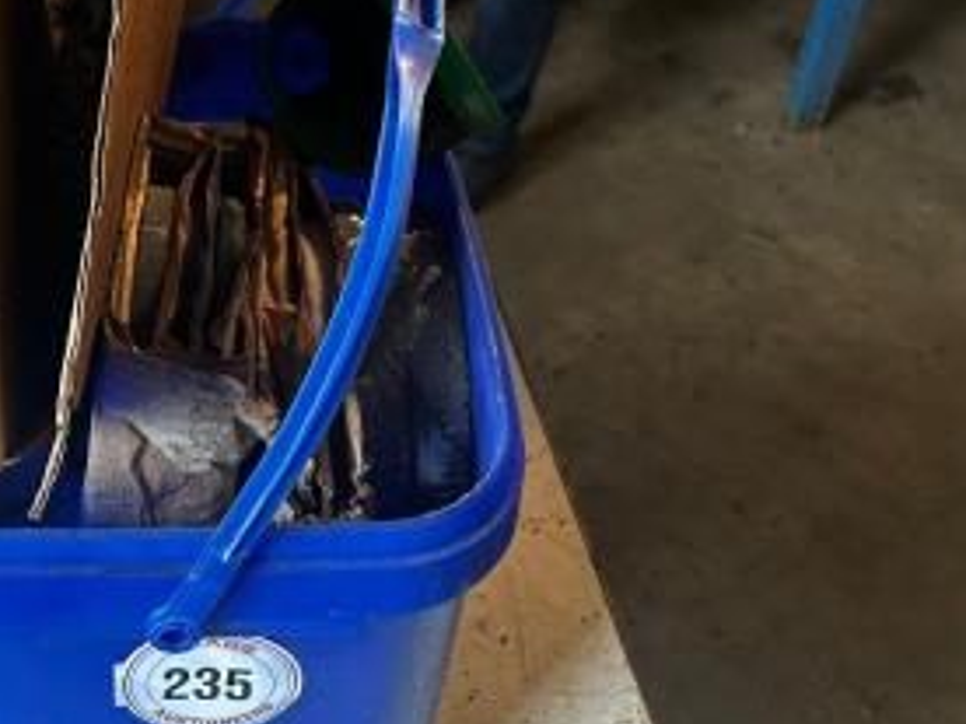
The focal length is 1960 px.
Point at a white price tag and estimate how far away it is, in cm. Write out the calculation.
Location: (211, 683)
Edge pixels: (117, 690), (302, 680)
Size in pixels = sqrt((302 - 117)^2 + (690 - 680)^2) = 185 px
Actual size ≈ 7.4 cm
Distance = focal length * actual size / size in pixels = 1960 * 7.4 / 185 = 78.4 cm
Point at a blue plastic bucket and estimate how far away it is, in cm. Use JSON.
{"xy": [204, 620], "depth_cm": 73.6}
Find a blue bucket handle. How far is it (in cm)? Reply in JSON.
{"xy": [365, 257], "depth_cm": 71.1}
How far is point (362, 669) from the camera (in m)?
0.778
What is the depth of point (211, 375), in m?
0.792
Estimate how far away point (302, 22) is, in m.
0.970
